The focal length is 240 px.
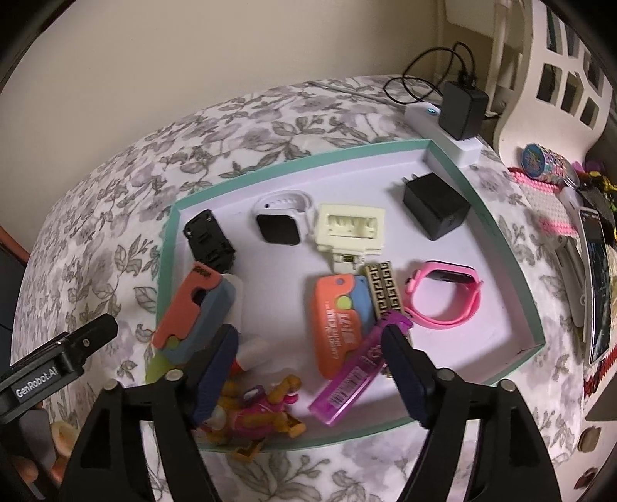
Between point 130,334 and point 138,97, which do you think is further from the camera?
point 138,97

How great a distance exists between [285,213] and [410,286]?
0.344 ft

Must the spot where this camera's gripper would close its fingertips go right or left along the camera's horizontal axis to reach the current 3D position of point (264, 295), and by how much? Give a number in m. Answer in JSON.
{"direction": "left", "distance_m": 0.035}

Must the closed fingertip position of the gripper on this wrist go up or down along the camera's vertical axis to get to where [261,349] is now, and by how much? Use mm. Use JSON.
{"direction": "down", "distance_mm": 21}

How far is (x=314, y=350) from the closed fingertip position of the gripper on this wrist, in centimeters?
3.9

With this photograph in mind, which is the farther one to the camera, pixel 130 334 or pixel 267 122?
pixel 267 122

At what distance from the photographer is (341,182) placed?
22.5 cm

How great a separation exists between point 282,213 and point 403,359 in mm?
132

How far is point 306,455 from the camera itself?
5.01 inches

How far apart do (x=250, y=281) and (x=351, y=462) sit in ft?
0.533

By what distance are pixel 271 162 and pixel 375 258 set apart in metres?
0.169

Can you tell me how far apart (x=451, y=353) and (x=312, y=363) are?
0.338 feet

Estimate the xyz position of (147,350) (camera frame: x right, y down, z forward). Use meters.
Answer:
(-0.155, 0.082, 0.180)

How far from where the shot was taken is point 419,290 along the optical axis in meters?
0.166

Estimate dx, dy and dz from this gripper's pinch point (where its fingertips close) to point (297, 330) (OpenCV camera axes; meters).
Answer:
(-0.009, 0.011, 0.039)

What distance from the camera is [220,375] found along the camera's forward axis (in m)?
0.084

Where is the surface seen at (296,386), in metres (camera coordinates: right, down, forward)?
(-0.007, 0.079, 0.141)

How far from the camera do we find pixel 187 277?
14.7 centimetres

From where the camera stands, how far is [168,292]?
18.2 cm

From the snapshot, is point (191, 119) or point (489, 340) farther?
point (191, 119)

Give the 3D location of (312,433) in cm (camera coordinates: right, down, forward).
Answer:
(0.3, 11.5, 13.2)

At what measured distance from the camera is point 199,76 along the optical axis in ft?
1.102

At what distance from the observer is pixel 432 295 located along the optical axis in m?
0.163

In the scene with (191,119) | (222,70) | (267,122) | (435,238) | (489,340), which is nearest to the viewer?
(489,340)

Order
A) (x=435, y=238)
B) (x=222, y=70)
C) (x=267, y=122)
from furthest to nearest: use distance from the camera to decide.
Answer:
1. (x=222, y=70)
2. (x=267, y=122)
3. (x=435, y=238)

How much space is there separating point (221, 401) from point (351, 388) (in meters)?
0.080

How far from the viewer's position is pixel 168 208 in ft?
0.851
